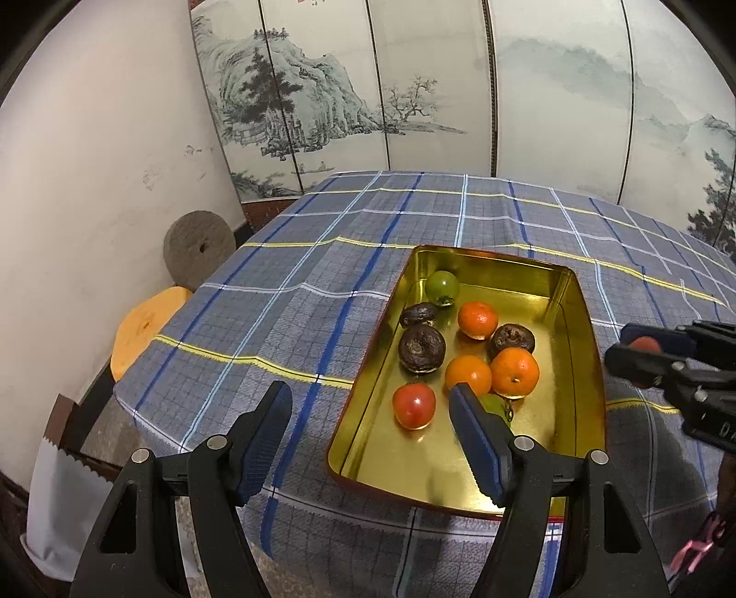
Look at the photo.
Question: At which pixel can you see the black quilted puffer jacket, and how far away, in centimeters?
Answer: This image doesn't seem to have a black quilted puffer jacket in it.

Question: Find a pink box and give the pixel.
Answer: I can't answer that: there isn't a pink box in the photo.

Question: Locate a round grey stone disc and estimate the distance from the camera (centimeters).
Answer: (199, 242), 133.5 centimetres

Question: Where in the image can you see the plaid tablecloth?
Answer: (294, 295)

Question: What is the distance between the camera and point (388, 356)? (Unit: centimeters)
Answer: 25.1 centimetres

